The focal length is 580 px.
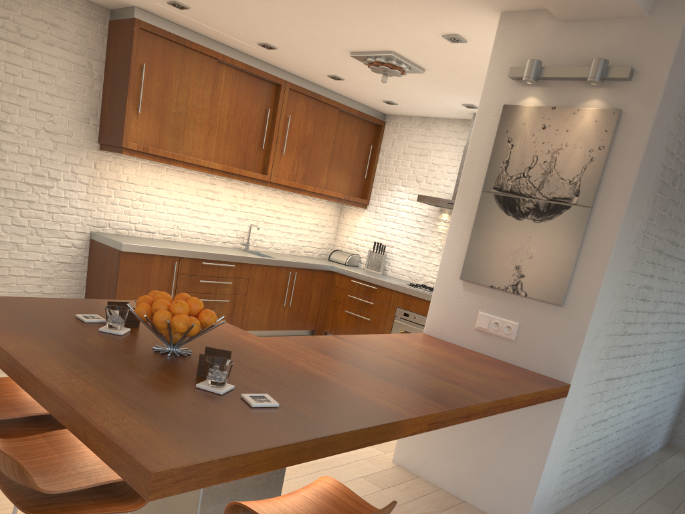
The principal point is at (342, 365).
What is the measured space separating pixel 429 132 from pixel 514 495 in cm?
488

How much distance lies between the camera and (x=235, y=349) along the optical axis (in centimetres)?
247

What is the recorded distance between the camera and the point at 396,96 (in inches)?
239

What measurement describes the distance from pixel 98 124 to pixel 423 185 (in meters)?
3.58

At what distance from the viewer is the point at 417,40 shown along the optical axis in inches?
162

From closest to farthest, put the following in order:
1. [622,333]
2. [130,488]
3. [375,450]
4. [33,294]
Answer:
1. [130,488]
2. [622,333]
3. [375,450]
4. [33,294]

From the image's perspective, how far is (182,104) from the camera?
5.31 metres

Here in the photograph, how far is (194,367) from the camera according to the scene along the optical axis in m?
2.12

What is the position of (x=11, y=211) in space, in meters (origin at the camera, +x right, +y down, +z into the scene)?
(-2.82, -1.31, 4.95)

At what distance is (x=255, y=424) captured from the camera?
1.71 meters

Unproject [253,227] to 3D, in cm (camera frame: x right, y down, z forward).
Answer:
(-104, -162, 685)

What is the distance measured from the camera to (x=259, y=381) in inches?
82.9

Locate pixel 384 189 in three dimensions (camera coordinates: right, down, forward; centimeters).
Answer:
(53, -221, 730)

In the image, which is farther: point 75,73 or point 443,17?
point 75,73

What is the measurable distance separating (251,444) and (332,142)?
5887 millimetres

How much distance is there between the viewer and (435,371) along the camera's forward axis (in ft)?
9.25

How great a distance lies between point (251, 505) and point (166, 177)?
16.3 feet

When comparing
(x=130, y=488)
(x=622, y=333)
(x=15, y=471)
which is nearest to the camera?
(x=15, y=471)

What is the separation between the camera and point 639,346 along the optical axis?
154 inches

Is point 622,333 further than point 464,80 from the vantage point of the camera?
No

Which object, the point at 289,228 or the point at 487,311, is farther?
the point at 289,228

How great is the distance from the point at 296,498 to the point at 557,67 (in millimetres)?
2648

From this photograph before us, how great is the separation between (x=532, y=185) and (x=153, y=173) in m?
3.97
